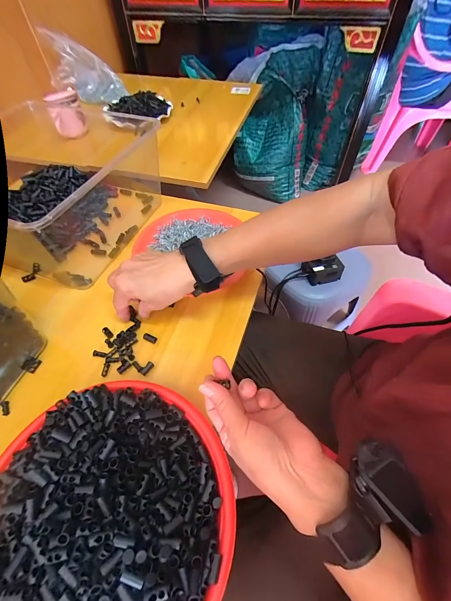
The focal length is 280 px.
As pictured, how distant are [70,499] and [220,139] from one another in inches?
48.06

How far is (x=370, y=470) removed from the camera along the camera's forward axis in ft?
0.655

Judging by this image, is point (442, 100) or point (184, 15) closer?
point (184, 15)

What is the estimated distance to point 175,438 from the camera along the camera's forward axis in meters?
0.291

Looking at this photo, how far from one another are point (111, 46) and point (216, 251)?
1.261m

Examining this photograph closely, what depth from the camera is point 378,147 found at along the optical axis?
58.71 inches

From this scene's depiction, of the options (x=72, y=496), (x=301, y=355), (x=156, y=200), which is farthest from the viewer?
(x=156, y=200)

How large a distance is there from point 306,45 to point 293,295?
1053 mm

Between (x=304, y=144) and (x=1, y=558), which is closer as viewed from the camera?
(x=1, y=558)

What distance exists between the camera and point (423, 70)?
1.166m

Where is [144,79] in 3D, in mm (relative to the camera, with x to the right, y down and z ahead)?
(-274, -752, 942)

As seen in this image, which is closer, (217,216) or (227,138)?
(217,216)

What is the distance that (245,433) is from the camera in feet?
0.767

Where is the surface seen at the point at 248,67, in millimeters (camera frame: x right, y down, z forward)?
(94, -952, 1135)

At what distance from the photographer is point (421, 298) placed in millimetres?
397

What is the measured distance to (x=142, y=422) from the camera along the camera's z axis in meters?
0.290

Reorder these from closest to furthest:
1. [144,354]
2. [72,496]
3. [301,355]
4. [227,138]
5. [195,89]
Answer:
[72,496], [144,354], [301,355], [195,89], [227,138]

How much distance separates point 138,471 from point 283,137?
1361mm

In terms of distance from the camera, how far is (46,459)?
25.5cm

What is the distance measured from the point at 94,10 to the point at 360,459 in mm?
1464

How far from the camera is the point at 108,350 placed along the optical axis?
37.4cm

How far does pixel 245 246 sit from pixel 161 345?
18.0 centimetres

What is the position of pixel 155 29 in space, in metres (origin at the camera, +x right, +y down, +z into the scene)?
(-0.243, -0.938, 0.960)
